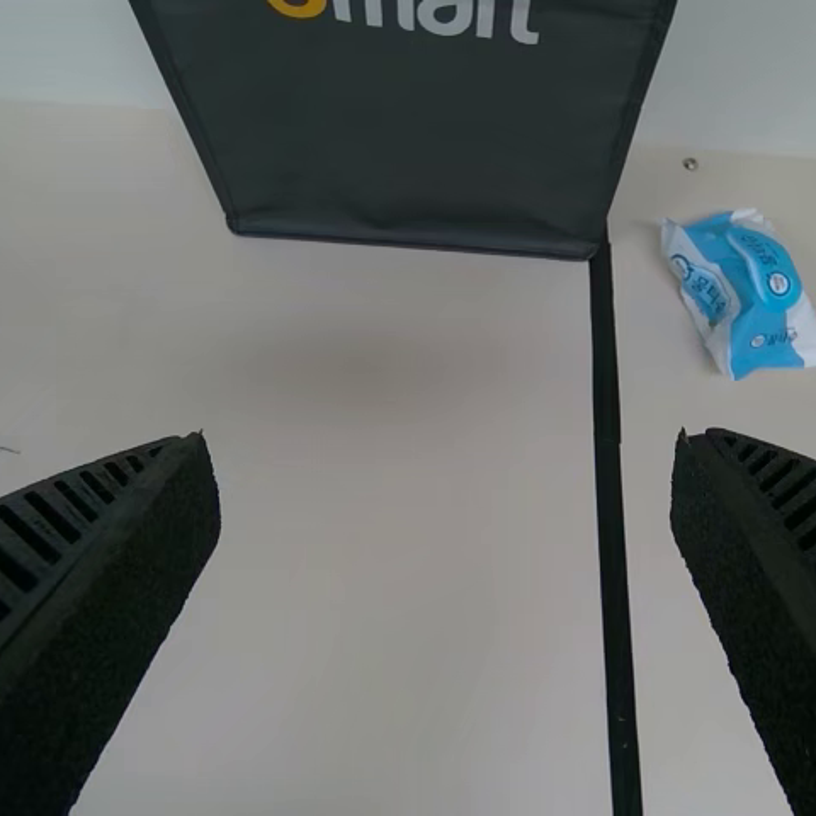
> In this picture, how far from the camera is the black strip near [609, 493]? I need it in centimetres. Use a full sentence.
Relative to the camera, the black strip near [609, 493] sits at a depth of 45.5 centimetres.
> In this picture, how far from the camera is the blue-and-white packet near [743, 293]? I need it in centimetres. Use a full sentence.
Relative to the camera, the blue-and-white packet near [743, 293] sits at a depth of 46.5 centimetres.
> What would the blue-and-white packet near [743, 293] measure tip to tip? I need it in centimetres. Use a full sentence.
The longest side of the blue-and-white packet near [743, 293] is approximately 13.1 centimetres.
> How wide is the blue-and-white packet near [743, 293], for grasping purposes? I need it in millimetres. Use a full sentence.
The real width of the blue-and-white packet near [743, 293] is roughly 82 millimetres.
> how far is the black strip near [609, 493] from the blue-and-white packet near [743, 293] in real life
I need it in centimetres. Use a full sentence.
The vector from the blue-and-white packet near [743, 293] to the black strip near [609, 493] has a length of 16.9 centimetres.
